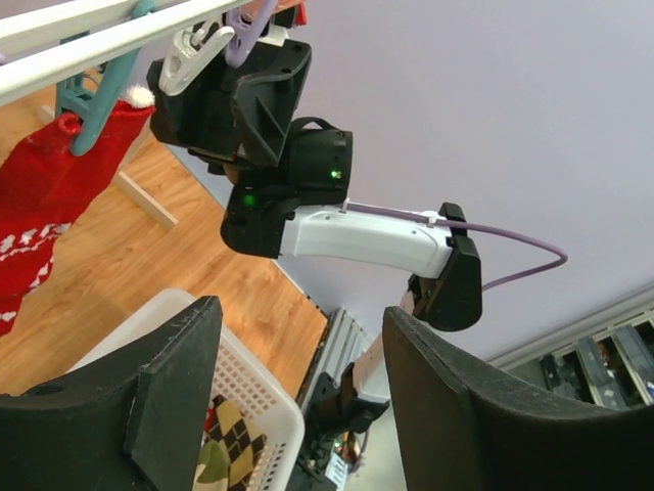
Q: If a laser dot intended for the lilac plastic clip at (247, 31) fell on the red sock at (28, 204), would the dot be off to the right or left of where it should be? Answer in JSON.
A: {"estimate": "left"}
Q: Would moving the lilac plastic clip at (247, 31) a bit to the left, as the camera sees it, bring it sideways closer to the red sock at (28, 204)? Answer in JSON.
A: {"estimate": "yes"}
